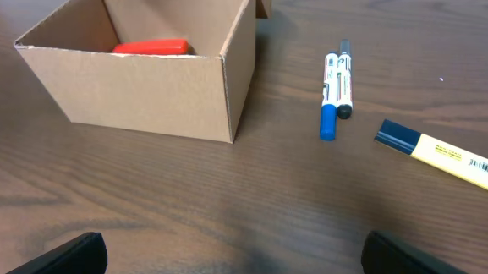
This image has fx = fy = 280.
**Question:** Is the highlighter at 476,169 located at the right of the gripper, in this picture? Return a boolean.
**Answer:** True

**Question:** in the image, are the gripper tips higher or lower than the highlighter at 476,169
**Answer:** Lower.

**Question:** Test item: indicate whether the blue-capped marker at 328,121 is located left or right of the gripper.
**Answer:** Right.

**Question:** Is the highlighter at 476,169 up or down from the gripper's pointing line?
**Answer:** Down.

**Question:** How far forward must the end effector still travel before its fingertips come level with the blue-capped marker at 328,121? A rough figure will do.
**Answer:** 19 centimetres.

